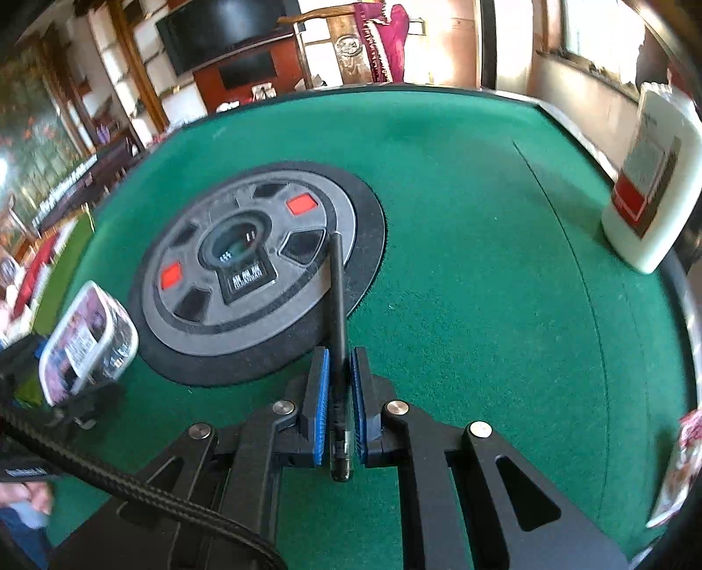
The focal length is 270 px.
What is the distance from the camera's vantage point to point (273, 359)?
13.7 centimetres

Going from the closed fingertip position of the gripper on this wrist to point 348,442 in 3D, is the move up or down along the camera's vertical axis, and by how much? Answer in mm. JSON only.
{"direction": "down", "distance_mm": 25}

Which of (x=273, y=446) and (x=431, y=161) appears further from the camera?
(x=431, y=161)

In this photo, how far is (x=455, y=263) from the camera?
15.1cm

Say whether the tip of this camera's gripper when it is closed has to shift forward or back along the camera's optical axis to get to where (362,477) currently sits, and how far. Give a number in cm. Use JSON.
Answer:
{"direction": "back", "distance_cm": 3.3}

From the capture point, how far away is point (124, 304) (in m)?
0.186

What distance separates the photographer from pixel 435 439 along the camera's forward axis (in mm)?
62

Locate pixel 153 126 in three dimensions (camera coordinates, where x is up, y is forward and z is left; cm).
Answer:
(166.6, 195.1, 189.9)

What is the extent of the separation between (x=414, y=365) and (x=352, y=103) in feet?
1.283

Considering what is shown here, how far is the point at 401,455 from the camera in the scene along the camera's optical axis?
0.065 m

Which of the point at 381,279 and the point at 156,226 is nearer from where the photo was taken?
the point at 381,279

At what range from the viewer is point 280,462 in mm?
62

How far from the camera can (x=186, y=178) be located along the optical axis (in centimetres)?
29.9

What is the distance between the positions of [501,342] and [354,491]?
10.1cm

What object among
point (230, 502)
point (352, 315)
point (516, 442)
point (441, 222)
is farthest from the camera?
point (441, 222)

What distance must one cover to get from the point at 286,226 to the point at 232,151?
21.1 centimetres

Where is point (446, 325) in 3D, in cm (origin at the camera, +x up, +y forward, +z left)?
(-2.0, 13.1, -5.6)

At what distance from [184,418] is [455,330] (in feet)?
0.513

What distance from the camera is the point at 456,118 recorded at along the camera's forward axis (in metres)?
0.274

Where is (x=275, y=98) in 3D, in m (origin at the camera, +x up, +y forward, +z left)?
(0.395, 0.455, 0.128)

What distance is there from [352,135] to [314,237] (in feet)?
0.548

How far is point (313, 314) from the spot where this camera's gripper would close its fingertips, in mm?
32

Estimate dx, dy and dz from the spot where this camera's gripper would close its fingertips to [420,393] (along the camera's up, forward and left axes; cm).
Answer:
(-1.2, -1.5, -3.7)

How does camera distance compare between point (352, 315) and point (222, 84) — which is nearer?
point (352, 315)

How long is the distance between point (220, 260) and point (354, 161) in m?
0.150

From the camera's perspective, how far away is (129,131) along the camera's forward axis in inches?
74.71

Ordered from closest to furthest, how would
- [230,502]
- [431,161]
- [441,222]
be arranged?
[230,502], [441,222], [431,161]
